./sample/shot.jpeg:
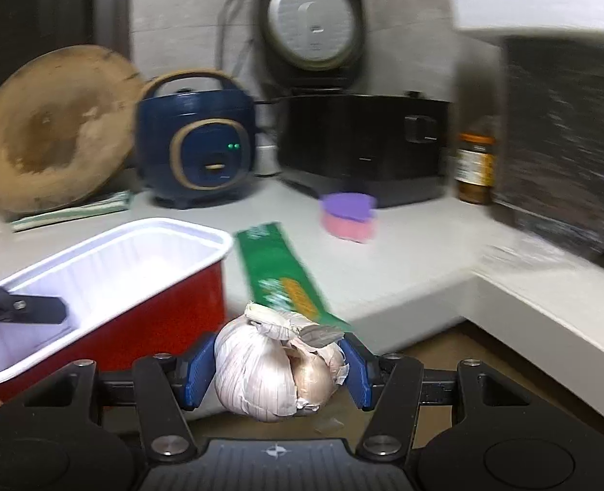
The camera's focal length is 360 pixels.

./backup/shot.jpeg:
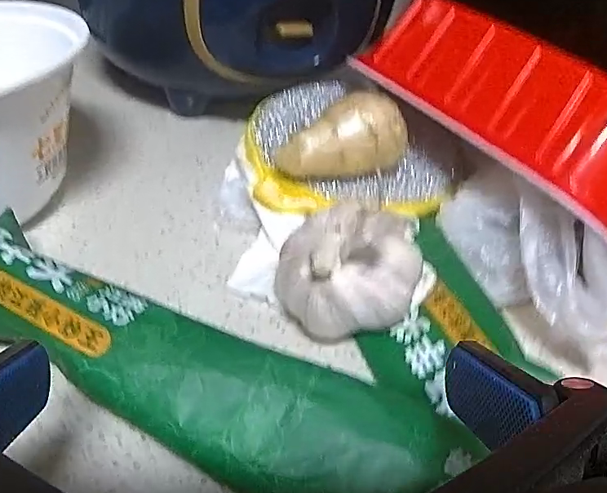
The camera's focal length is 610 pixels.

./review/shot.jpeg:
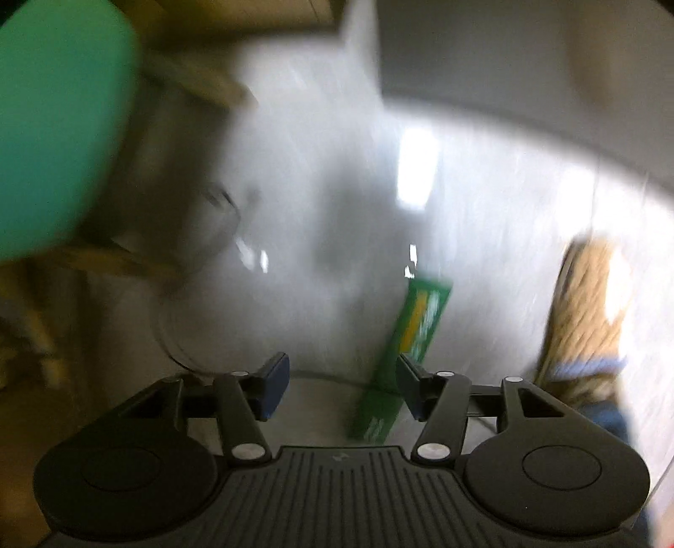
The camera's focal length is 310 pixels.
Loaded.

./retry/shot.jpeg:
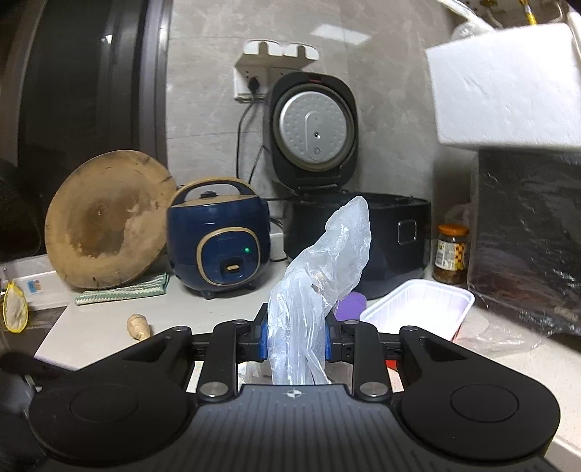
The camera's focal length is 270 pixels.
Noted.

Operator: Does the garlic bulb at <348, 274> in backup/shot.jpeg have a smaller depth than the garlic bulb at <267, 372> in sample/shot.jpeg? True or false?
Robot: False.
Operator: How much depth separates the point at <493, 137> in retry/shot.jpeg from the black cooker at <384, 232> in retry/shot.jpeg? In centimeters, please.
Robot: 15.2 cm.
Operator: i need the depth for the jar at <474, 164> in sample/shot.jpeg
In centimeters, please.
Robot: 52.7 cm.
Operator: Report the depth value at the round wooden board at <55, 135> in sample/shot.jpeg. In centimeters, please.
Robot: 52.9 cm.
